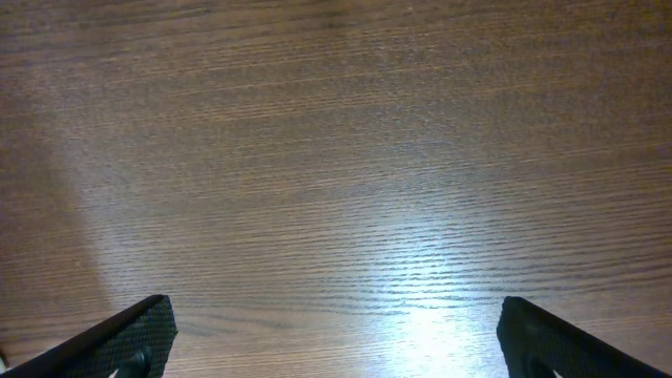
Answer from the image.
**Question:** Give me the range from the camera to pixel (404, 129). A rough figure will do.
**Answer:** Roughly 7 inches.

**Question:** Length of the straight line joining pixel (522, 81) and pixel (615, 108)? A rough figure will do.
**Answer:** Straight line: 2 inches.

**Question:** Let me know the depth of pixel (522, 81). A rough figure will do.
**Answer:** The depth is 7 inches.

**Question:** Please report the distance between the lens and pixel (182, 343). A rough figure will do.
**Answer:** Approximately 9 inches.

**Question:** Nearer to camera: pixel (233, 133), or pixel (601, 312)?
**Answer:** The nearer one is pixel (233, 133).

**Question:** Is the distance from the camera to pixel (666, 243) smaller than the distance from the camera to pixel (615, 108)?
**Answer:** No

